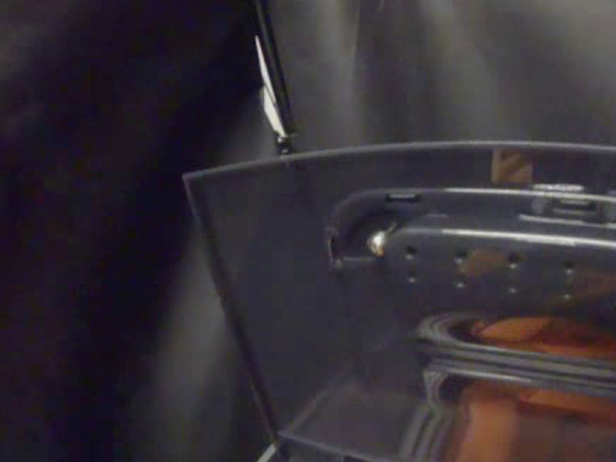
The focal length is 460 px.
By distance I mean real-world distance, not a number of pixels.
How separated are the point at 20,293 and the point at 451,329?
27.7cm

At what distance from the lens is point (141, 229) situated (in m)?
0.351

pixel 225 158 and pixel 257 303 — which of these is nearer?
pixel 257 303

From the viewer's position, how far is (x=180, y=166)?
37.0 centimetres

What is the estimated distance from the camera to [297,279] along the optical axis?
207mm

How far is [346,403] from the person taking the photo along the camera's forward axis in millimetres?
230

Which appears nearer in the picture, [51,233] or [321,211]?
[321,211]

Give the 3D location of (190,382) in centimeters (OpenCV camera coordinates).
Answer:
(-11.2, 14.8, 38.9)

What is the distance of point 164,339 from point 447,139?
0.312m

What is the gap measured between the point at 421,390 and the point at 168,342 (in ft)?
0.832

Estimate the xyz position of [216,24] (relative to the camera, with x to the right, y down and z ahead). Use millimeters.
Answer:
(-87, -205, 355)

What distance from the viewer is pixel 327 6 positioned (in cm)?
35.5

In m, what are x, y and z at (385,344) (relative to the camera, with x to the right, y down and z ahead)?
(0.033, 0.056, 0.195)

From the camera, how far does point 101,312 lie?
0.330 metres

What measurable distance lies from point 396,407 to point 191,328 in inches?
9.19

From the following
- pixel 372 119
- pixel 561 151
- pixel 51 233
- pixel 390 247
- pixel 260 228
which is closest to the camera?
pixel 561 151

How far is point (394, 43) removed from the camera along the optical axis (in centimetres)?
36.3

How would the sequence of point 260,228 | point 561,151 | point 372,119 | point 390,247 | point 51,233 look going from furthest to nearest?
1. point 372,119
2. point 51,233
3. point 260,228
4. point 390,247
5. point 561,151

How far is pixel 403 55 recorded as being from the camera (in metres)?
0.367

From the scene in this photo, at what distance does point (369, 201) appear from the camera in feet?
0.552

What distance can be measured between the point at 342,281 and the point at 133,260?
0.219 metres

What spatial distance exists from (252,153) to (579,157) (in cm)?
34.0
